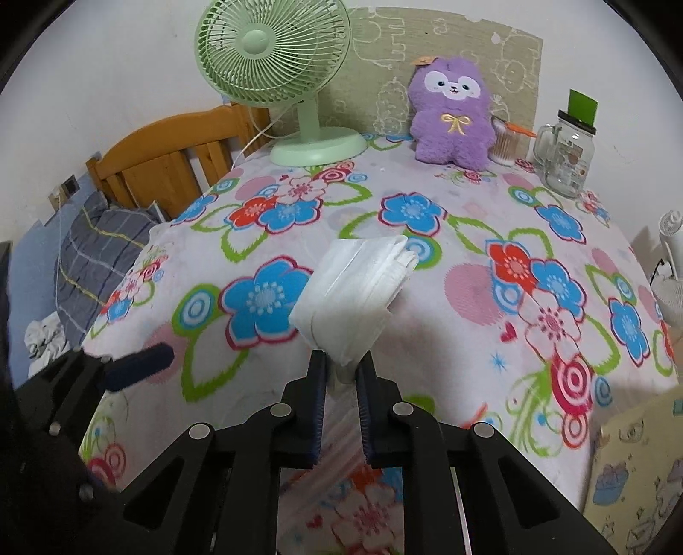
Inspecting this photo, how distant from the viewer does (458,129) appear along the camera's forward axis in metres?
0.300

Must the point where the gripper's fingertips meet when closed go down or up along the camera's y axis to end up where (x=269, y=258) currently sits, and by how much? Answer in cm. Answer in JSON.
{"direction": "up", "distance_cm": 6.9}

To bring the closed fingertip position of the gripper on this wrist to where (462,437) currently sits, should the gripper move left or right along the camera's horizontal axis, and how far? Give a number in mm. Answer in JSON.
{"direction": "right", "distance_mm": 38}

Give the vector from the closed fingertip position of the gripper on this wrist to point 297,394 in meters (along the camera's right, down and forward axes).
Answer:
(-0.016, 0.000, -0.041)

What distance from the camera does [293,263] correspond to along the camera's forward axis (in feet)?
0.761

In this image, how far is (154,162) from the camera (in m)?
0.593

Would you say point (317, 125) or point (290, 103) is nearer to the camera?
point (290, 103)

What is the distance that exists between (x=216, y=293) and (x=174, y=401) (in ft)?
0.332

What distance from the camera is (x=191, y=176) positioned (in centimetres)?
63.9

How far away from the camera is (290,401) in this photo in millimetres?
85

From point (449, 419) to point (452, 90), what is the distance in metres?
0.421

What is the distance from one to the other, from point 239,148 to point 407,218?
1.689ft

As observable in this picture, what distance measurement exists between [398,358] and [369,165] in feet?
0.983

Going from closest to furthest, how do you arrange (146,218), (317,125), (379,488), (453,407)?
(379,488)
(453,407)
(317,125)
(146,218)

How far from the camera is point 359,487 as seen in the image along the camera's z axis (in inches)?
4.59

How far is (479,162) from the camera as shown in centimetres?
32.2

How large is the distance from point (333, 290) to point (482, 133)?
0.359m

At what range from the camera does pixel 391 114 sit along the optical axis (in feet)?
1.392

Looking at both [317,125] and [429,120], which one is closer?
[429,120]

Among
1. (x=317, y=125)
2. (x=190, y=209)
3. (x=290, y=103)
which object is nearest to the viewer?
(x=290, y=103)

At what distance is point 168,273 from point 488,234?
0.344 metres

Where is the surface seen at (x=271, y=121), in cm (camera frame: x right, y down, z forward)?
(-15.4, -38.8, 49.2)

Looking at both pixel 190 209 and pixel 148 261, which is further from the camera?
pixel 190 209

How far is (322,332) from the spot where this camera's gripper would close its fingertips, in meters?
0.019

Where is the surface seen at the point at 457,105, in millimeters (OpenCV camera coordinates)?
(173, -275, 284)

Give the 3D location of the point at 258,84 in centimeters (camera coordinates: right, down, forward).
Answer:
(-10.4, -26.6, 24.6)

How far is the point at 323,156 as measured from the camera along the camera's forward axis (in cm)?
36.7
